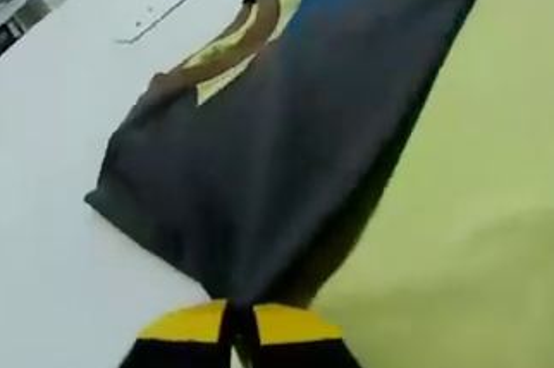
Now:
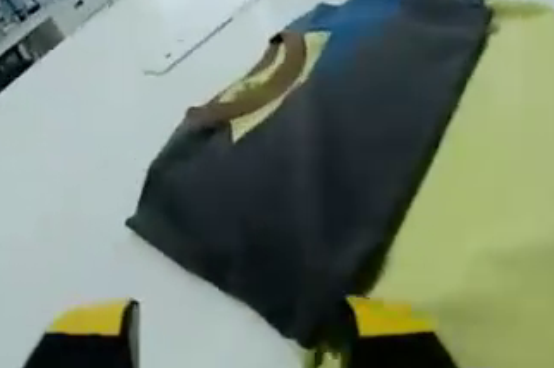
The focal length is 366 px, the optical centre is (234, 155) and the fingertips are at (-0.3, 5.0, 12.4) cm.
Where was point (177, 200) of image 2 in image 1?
[136, 172]
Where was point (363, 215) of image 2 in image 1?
[328, 183]
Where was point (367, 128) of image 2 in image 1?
[338, 87]
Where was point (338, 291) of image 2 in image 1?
[293, 269]
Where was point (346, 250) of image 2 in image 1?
[305, 222]
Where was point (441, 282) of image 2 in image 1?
[416, 259]
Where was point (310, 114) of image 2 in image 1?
[278, 75]
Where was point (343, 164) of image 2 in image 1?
[310, 126]
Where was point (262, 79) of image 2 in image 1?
[231, 41]
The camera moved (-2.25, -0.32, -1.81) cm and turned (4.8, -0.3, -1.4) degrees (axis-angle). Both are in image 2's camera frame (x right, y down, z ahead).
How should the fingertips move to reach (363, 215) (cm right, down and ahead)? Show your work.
In image 1: (328, 183)
Lens distortion: too large to triangulate
Estimated depth ~ 17.3 cm
Right of the camera ~ 6.5 cm
Down from the camera ~ 3.0 cm
Offset = (right, down, depth) - fingertips = (6.5, 3.0, 17.3) - (-0.3, 5.0, 12.4) = (6.8, -2.0, 4.9) cm
If I closed now, would that point be between the fingertips? no
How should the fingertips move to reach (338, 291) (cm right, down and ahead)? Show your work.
In image 1: (293, 269)
Lens distortion: too large to triangulate
Estimated depth ~ 14.9 cm
Right of the camera ~ 4.6 cm
Down from the camera ~ 6.0 cm
Offset = (right, down, depth) - fingertips = (4.6, 6.0, 14.9) - (-0.3, 5.0, 12.4) = (4.9, 1.0, 2.5) cm
If I closed now, would that point be between the fingertips? no
